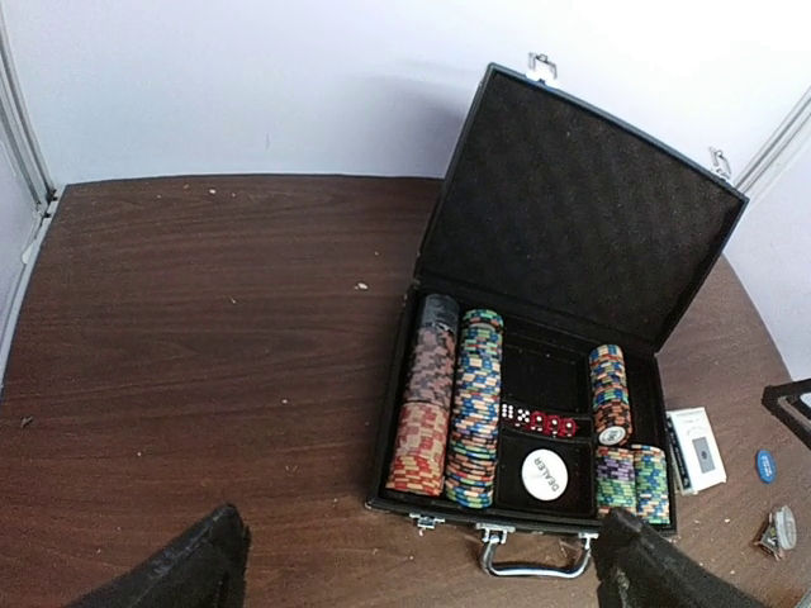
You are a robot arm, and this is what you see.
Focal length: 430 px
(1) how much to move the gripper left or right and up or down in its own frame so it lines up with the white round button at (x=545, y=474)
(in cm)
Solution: 11.1 right, 18.5 down
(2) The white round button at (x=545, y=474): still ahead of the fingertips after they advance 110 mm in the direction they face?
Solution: yep
